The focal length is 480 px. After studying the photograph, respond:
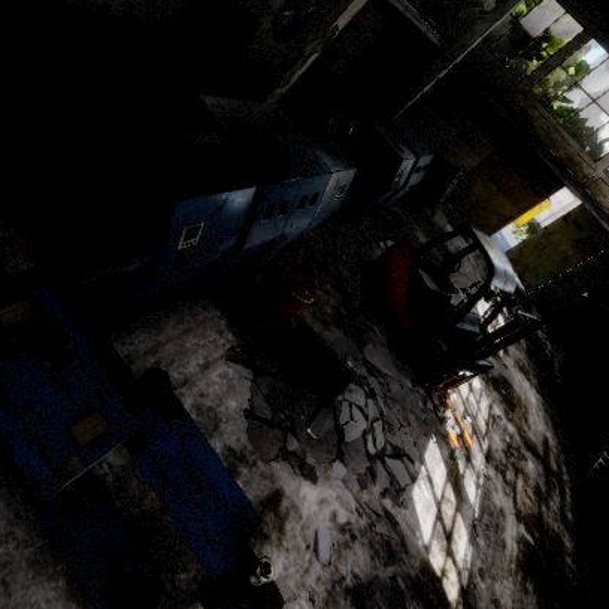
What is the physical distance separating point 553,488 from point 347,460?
22.1ft

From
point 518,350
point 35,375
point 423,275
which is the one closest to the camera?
point 35,375

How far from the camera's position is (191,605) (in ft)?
10.5

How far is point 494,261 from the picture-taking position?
9.06 m

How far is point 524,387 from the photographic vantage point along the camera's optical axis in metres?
14.0

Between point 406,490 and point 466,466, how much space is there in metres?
2.17

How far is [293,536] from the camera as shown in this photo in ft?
18.0

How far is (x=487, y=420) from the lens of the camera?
35.9 ft

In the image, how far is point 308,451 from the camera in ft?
20.9

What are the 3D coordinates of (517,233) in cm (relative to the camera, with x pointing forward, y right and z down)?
(3145, 1324, -469)

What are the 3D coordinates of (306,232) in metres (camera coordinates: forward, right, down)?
(8.91, 0.01, -1.39)

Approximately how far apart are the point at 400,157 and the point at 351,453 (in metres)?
7.48

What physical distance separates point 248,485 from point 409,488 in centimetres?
308

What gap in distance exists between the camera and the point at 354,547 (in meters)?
6.10

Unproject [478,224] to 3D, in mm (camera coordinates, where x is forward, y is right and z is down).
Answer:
(21222, 7379, -3572)

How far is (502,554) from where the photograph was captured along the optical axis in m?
8.42

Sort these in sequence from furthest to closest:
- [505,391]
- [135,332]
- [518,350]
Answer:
[518,350] → [505,391] → [135,332]

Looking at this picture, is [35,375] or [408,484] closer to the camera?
[35,375]

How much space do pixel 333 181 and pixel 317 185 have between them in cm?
95

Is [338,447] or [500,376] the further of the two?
[500,376]

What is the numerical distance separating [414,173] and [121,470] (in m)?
11.3

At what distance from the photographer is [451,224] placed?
1932cm
